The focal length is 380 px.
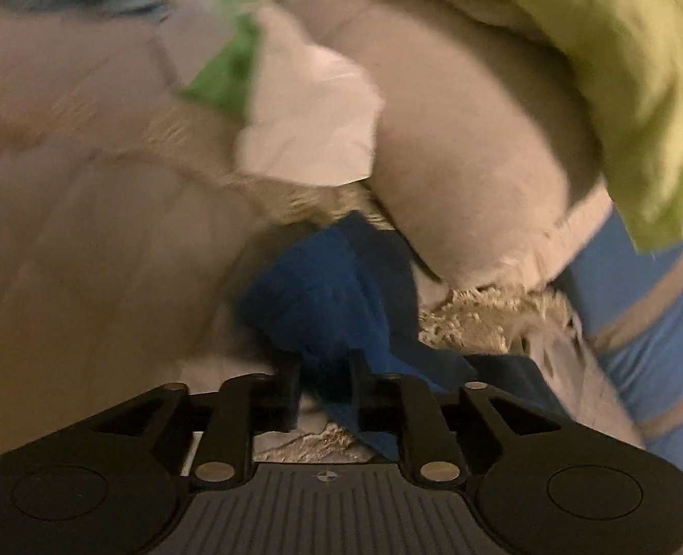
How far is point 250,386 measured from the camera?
100mm

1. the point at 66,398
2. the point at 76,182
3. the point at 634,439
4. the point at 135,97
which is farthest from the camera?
the point at 634,439

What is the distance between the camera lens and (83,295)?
13.7cm

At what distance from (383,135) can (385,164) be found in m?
0.021

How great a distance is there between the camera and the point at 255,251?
0.199m

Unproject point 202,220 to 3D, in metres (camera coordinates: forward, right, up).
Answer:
(0.183, -0.070, 0.029)

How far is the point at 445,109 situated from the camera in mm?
235

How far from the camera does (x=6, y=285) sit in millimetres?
115

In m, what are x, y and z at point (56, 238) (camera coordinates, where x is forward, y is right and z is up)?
(0.134, -0.125, 0.017)

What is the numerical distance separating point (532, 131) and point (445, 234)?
0.096 m

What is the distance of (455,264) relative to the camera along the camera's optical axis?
268mm

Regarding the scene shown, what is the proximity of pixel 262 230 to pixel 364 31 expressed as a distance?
176 mm

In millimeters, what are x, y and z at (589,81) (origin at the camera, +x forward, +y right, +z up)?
(175, 153, 119)

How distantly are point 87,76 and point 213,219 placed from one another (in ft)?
0.458

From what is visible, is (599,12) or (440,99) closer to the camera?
(599,12)

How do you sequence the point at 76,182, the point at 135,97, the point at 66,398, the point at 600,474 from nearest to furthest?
the point at 600,474 → the point at 66,398 → the point at 76,182 → the point at 135,97

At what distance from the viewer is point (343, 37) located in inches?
9.96

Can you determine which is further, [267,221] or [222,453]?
[267,221]

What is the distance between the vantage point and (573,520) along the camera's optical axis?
0.041 meters

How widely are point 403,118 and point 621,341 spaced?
19.43 inches

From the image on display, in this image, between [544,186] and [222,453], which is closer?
[222,453]

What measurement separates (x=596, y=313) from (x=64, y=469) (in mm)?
614

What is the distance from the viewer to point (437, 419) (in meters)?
0.080
